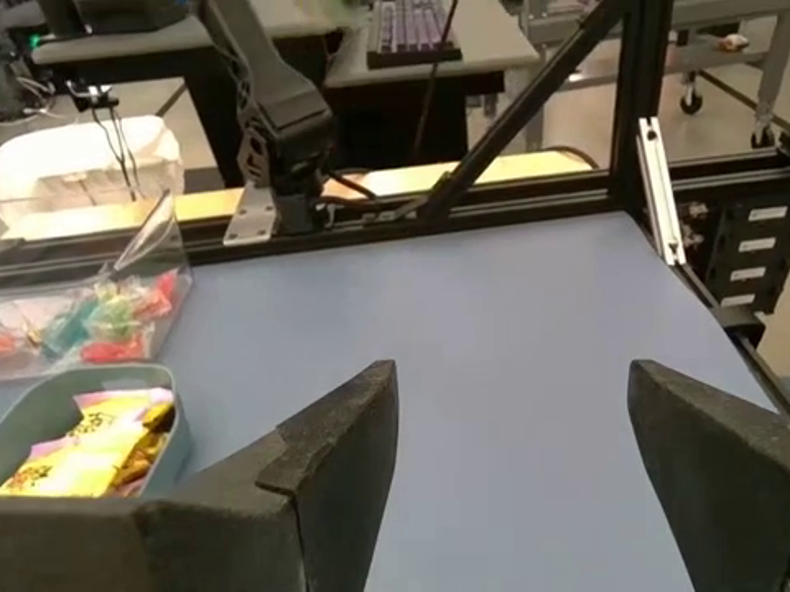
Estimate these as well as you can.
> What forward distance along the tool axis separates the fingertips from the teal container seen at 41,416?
For the fingertips to be even with the teal container seen at 41,416, the arm must advance 214 millimetres.
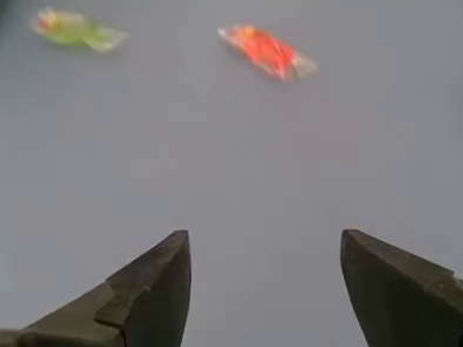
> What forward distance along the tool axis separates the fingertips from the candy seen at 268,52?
For the fingertips to be even with the candy seen at 268,52, the arm must advance 232 millimetres.
